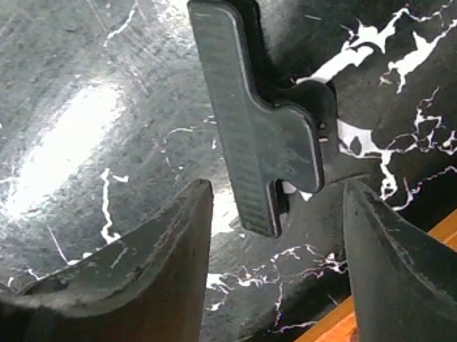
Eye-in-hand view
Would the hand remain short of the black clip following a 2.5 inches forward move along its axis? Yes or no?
No
